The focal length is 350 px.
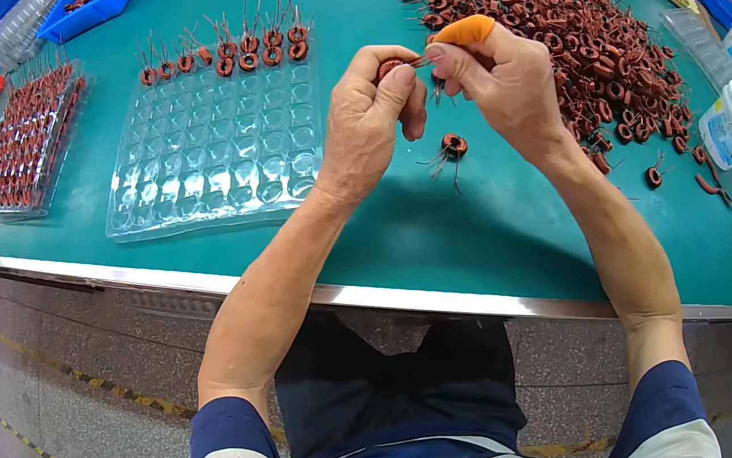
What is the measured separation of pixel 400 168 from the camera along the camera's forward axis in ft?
1.240

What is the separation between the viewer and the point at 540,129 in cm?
22.6

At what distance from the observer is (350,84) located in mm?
242

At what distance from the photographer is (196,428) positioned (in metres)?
0.232

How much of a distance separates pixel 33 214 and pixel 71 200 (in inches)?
3.43

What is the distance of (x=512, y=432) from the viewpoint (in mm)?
403

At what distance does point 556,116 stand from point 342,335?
428mm

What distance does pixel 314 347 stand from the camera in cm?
50.0

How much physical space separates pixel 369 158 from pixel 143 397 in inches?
48.38

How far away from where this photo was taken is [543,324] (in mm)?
1003

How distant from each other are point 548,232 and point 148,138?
19.97 inches

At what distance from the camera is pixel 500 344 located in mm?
493

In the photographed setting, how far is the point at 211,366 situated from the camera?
10.71 inches

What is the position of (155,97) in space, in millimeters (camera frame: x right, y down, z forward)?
(-296, -203, 413)

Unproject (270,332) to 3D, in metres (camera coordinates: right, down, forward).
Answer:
(-0.081, 0.089, 0.280)

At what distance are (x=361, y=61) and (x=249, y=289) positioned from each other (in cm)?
20.7

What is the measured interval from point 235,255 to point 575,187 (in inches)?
13.41

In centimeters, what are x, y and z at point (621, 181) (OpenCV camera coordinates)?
(33.7, -7.3, 36.3)
